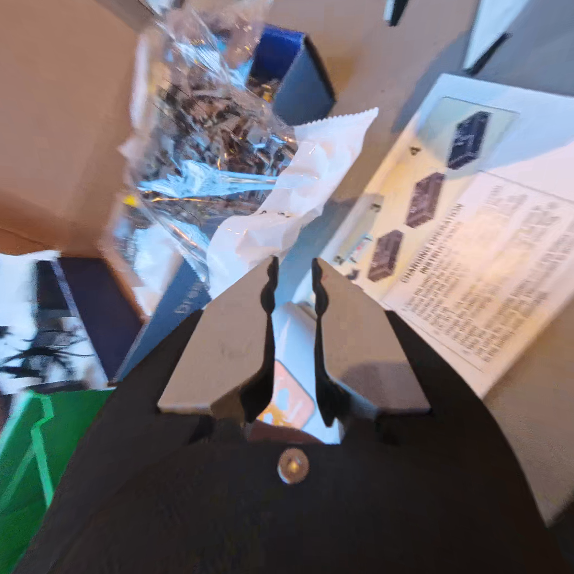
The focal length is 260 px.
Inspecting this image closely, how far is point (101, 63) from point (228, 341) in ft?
1.250

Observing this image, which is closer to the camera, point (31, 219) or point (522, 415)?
point (522, 415)

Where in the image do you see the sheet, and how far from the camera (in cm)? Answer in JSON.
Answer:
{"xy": [473, 259], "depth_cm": 15.2}

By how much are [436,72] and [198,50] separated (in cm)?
17.2

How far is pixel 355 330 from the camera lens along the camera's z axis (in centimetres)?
8.6

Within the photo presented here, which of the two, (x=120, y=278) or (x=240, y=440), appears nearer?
(x=240, y=440)

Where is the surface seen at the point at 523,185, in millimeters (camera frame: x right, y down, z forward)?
(136, -58, 144)

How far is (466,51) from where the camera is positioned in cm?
17.0

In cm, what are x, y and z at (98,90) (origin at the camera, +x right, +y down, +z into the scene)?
(-21.2, -22.1, 30.0)

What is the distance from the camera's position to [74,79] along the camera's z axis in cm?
29.1

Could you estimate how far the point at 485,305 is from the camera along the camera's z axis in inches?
5.74

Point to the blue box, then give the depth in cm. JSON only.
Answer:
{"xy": [301, 74], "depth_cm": 18.7}

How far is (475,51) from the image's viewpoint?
101 mm

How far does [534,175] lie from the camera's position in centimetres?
14.2

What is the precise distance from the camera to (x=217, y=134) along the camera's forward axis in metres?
0.173

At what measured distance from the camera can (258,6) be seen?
0.179 meters

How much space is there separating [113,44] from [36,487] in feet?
1.618

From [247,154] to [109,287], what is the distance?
28.9 cm

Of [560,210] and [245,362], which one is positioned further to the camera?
[560,210]
